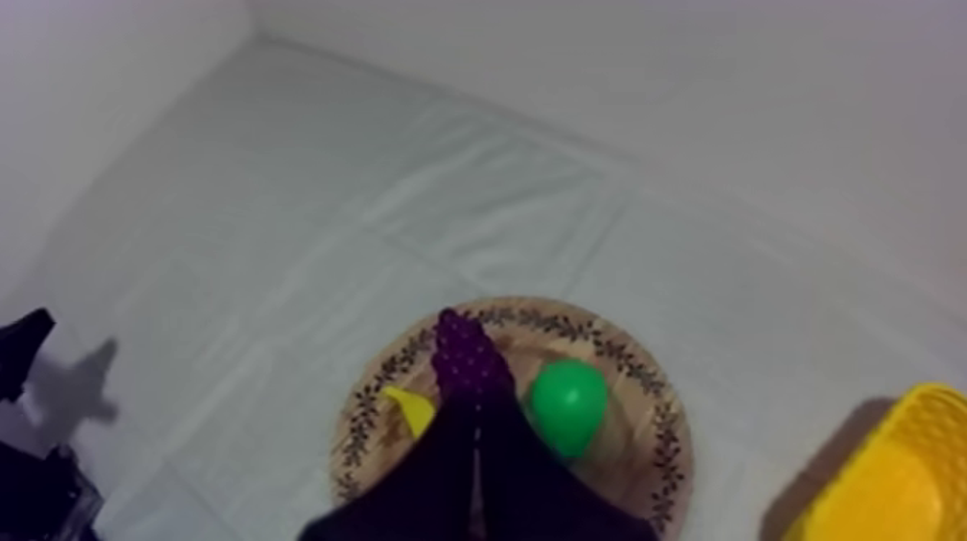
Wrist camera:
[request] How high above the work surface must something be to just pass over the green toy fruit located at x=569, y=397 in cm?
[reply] 6.5 cm
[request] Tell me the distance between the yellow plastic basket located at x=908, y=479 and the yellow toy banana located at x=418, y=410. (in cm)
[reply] 45.9 cm
